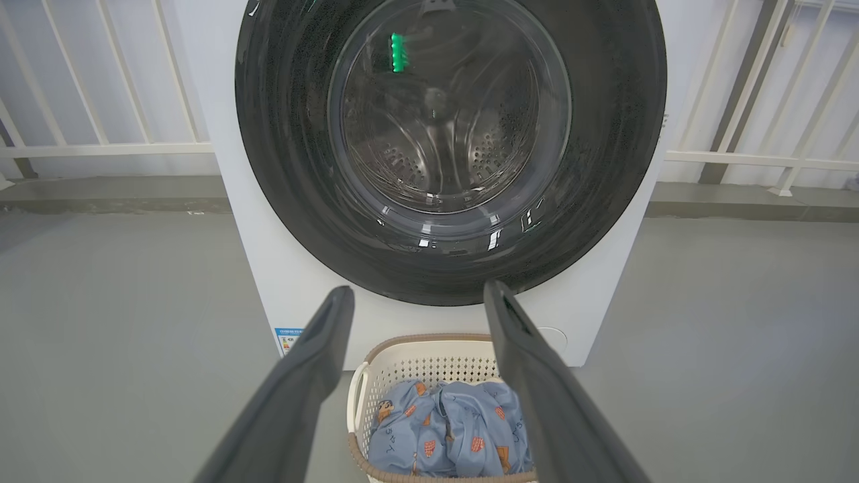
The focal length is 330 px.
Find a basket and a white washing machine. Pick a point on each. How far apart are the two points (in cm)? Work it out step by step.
Basket: at (433, 357), depth ≈ 55.4 cm
White washing machine: at (437, 126), depth ≈ 44.5 cm
Gap in the image plane ≈ 35.1 cm
Depth gap = 55.4 - 44.5 = 10.9 cm
Straight-line distance = √(gap in the image plane² + depth gap²) = √(35.1² + 10.9²) = 36.8 cm
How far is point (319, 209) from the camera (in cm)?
42.6
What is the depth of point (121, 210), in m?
1.204
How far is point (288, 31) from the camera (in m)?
0.332
